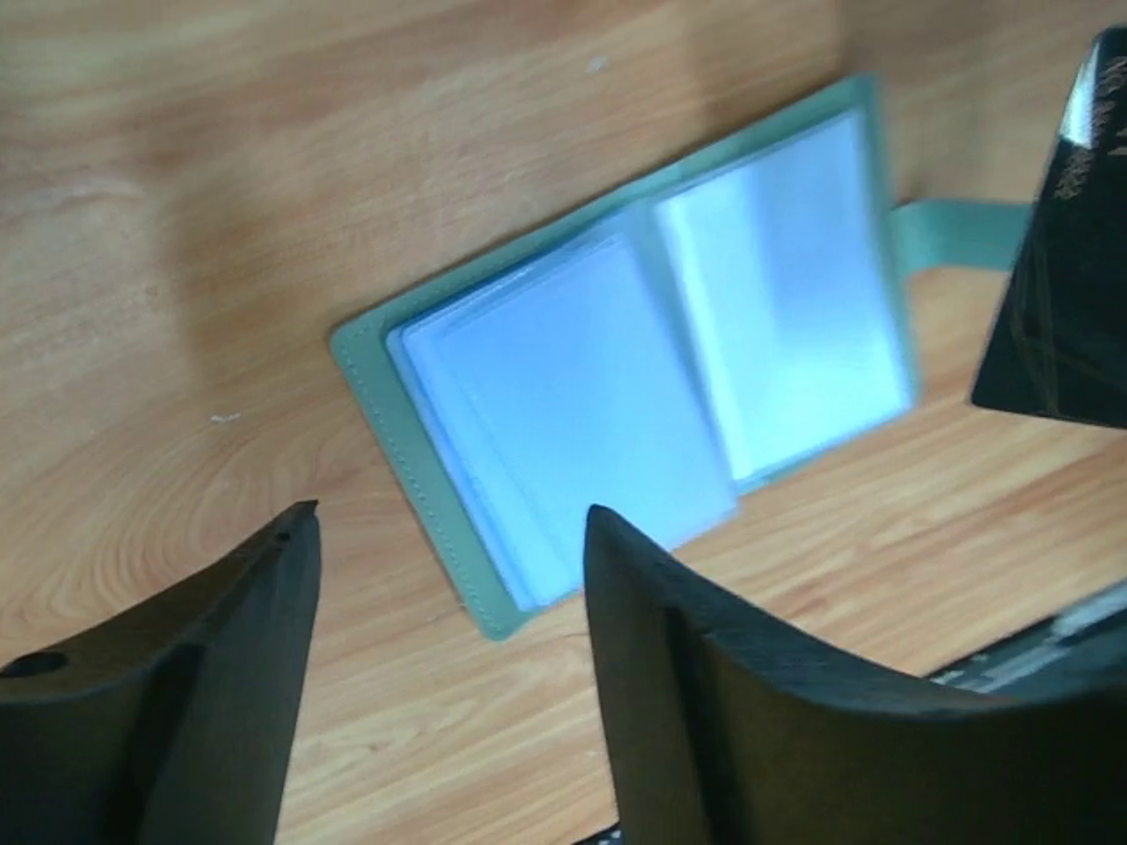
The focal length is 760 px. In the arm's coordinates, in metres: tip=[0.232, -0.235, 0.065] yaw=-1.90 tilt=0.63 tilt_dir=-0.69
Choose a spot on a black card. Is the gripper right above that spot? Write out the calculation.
Black card: at (1089, 344)
Going straight down, the gripper lands at: (399, 434)
Gap right in the picture ≈ 0.126 m
Gap up in the picture ≈ 0.034 m
Picture right, in the arm's axes = (cos(yaw), sin(yaw)) = (cos(-1.90), sin(-1.90)) = (-0.323, -0.946)
Picture up, in the arm's axes = (-sin(yaw), cos(yaw)) = (0.946, -0.323)
Move = gap right × picture right + gap up × picture up = 0.126 × (-0.323, -0.946) + 0.034 × (0.946, -0.323) = (-0.009, -0.130) m
Goal = tip + move = (0.232, -0.235) + (-0.009, -0.130) = (0.223, -0.365) m
Length of the move = √((-0.009)² + (-0.130)²) = 0.130 m
Lined up (within 0.02 m)? 0.130 ≥ 0.02, so no
